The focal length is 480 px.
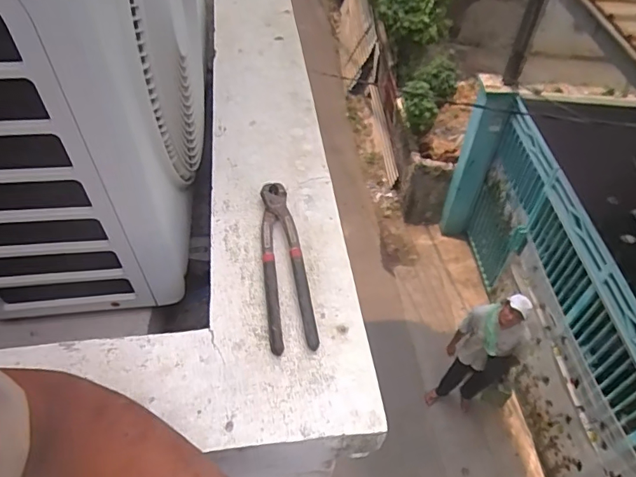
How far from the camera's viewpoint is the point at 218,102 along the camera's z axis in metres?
0.736

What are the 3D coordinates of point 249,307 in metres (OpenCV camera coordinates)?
(-0.071, 0.072, 0.506)

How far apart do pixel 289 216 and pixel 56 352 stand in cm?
27.1

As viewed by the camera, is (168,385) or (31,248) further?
(31,248)

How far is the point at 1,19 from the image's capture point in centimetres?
33.1

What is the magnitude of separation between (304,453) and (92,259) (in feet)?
0.994

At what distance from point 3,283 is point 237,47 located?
0.534 metres

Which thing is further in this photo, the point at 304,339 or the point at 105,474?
the point at 304,339

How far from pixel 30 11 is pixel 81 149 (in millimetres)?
125

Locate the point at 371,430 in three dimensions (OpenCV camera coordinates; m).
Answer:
(0.048, 0.171, 0.432)

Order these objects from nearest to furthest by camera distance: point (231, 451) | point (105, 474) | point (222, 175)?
point (105, 474), point (231, 451), point (222, 175)

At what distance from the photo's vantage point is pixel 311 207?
2.001ft

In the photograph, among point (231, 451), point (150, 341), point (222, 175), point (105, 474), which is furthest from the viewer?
point (222, 175)

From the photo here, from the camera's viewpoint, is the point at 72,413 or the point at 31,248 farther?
the point at 31,248

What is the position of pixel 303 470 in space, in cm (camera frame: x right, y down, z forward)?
(-1.5, 24.1, 50.4)

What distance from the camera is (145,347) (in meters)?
0.468

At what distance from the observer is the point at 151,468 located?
1.132ft

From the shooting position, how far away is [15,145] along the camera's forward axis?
0.413 meters

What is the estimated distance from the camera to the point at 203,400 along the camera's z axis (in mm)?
440

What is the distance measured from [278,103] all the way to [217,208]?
243 millimetres

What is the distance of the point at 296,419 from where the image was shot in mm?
434

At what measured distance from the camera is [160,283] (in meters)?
0.579

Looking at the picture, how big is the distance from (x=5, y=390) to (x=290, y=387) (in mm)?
233
